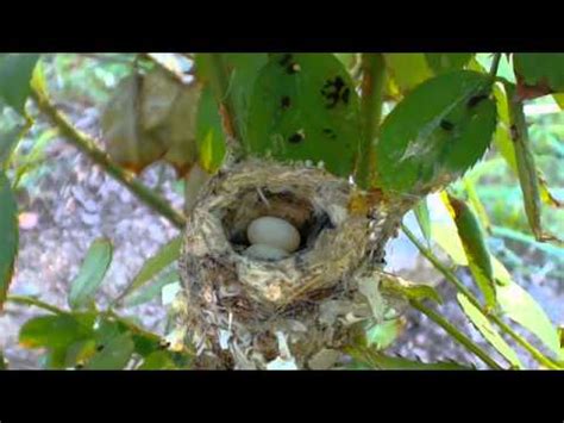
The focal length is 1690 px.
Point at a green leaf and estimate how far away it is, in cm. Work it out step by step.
Position in the image: (306, 112)
Opposite edges: (267, 64), (351, 172)
Span in pixels = √((351 − 267)² + (172 − 64)²) = 137 px
True span ≈ 3.1 cm
Distance = focal length × true span / span in pixels = 1690 × 3.1 / 137 = 38.2 cm
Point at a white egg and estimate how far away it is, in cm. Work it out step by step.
Position in the image: (274, 234)
Opposite edges: (249, 226), (299, 240)
Span in pixels = √((299 − 249)² + (240 − 226)²) = 52 px
True span ≈ 1.4 cm
Distance = focal length × true span / span in pixels = 1690 × 1.4 / 52 = 45.5 cm
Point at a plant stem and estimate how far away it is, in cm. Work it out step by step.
Position in the image: (476, 302)
Opposite edges: (401, 228), (558, 368)
Span in pixels = √((558 − 401)² + (368 − 228)²) = 210 px
True span ≈ 5.2 cm
Distance = focal length × true span / span in pixels = 1690 × 5.2 / 210 = 41.8 cm
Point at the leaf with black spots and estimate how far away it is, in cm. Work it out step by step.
Position in the image: (436, 134)
Opposite edges: (382, 190), (489, 79)
Span in pixels = √((489 − 382)² + (190 − 79)²) = 154 px
True span ≈ 3.2 cm
Distance = focal length × true span / span in pixels = 1690 × 3.2 / 154 = 35.1 cm
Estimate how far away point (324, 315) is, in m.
0.404
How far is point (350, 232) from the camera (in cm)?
41.6
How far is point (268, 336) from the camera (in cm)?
39.8
